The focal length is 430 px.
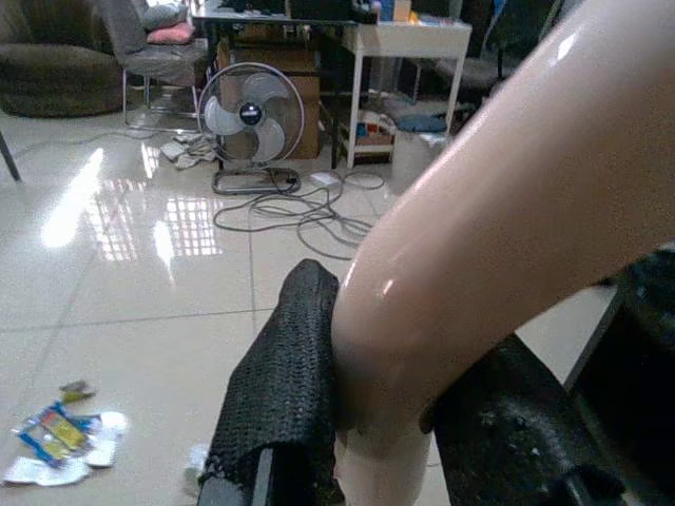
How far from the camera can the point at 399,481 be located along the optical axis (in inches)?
3.54

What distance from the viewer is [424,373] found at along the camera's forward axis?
0.203 feet

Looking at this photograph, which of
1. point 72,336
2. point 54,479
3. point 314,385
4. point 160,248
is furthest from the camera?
point 160,248

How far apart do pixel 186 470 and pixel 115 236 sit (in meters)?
0.922

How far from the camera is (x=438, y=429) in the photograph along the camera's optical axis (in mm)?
68

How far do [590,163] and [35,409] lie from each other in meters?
1.164

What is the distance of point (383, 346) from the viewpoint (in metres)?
0.060

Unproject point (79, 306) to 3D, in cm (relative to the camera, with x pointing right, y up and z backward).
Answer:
(-71.7, -15.5, -119.0)

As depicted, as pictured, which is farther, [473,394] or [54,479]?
[54,479]

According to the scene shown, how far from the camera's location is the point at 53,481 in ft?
2.655

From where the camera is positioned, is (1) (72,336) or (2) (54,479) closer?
(2) (54,479)

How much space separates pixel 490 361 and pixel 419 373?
0.036 feet

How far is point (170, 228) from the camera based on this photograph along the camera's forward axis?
154.0 centimetres

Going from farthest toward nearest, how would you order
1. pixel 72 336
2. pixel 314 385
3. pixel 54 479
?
1. pixel 72 336
2. pixel 54 479
3. pixel 314 385

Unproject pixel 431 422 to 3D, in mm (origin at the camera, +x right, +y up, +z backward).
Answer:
(16, -29, -73)

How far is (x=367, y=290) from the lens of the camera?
61 millimetres

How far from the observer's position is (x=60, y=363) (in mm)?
1029

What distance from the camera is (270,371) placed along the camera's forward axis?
58mm

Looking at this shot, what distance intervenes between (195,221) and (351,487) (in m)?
1.592

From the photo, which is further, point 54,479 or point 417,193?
point 54,479

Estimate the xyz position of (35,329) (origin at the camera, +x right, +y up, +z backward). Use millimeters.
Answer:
(-781, -204, -1108)
